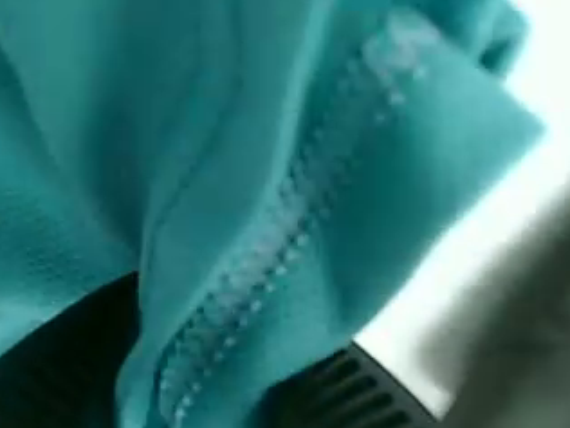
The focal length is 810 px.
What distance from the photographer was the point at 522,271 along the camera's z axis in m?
0.20

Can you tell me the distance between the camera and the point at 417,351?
0.21 meters

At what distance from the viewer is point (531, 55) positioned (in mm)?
171

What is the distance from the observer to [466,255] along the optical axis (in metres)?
0.20

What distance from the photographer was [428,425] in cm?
9.8

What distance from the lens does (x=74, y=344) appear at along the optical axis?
111 millimetres

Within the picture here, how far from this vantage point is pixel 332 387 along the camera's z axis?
10.6 centimetres

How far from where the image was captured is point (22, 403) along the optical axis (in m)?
0.10

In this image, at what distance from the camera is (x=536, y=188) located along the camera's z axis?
7.35 inches
